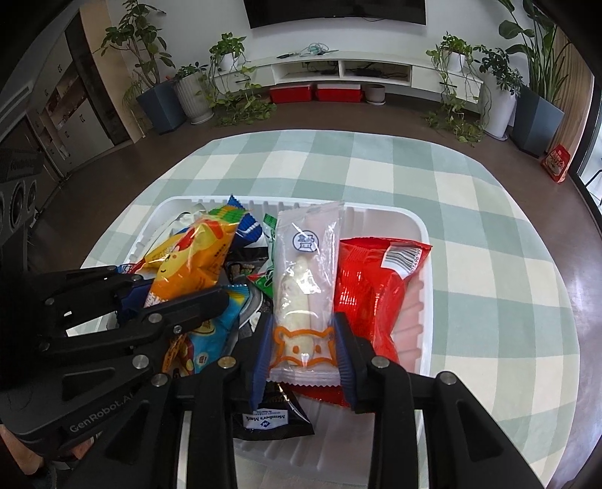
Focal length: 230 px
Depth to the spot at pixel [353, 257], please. 13.7 cm
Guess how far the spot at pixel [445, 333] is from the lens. 14.1 cm
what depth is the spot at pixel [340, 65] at 113.6 cm
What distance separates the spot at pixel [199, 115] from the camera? 158.1 cm
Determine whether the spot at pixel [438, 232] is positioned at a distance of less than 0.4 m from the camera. Yes
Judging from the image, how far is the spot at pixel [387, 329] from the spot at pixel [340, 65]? 172.0 cm
